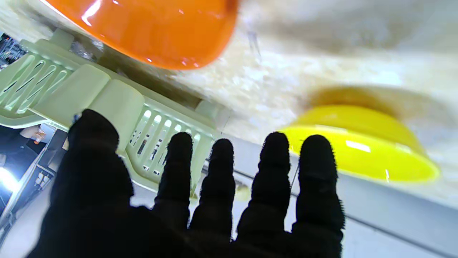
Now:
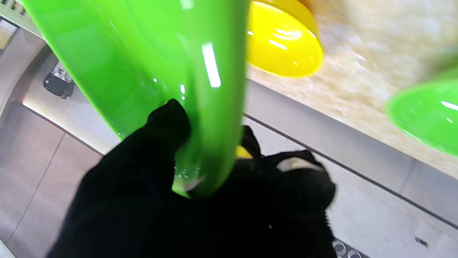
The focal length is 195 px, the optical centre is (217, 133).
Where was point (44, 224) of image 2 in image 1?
out of view
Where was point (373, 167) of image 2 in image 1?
out of view
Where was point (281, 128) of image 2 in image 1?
[357, 215]
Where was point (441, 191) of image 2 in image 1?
out of view
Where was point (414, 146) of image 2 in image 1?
out of view
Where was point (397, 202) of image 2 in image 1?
out of view
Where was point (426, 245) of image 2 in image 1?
out of view
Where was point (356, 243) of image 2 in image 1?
out of view
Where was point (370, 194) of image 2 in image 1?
out of view
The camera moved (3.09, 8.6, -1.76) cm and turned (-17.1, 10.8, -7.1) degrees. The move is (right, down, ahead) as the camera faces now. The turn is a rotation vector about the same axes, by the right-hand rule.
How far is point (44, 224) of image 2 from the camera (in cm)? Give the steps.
In image 1: out of view, so can't triangulate
Estimated depth ~ 65.0 cm
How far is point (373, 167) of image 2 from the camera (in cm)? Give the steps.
In image 1: out of view, so can't triangulate
Estimated depth ~ 50.2 cm
